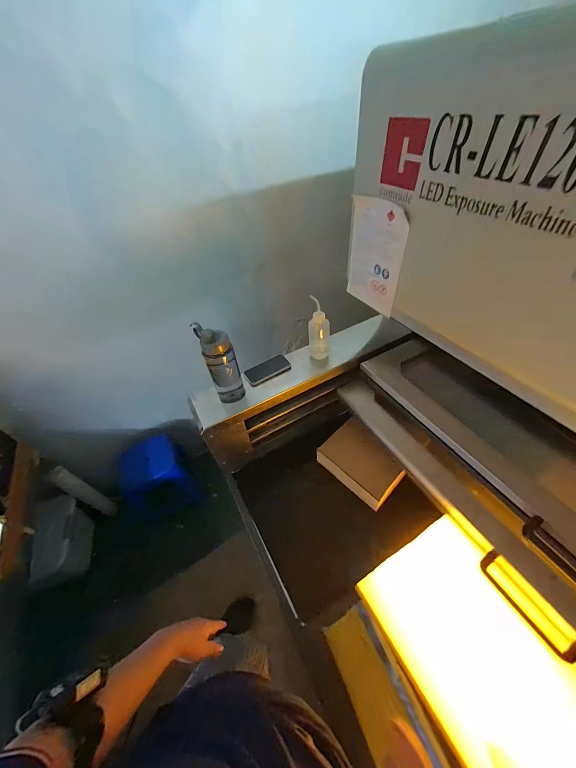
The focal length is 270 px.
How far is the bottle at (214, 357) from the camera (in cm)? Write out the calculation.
Edges: (196, 321), (228, 403)
Real span ≈ 26.5 cm
Span in pixels = √((228 - 196)² + (403 - 321)²) = 88 px
Distance from the camera = focal length · real span / span in pixels = 270 · 26.5 / 88 = 81.3 cm
